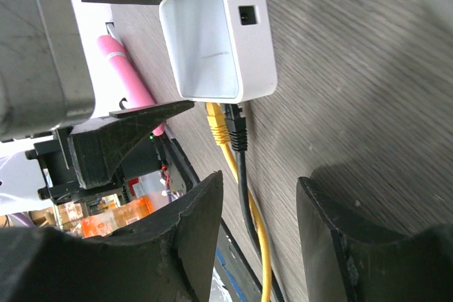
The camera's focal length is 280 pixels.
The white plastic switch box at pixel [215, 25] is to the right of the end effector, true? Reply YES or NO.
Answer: NO
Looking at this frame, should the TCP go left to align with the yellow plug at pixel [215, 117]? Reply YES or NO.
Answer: YES
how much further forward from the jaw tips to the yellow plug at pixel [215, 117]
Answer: 2.2 inches
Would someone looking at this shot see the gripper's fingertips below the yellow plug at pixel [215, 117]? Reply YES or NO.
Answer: YES
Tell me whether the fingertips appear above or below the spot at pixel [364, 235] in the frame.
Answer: above
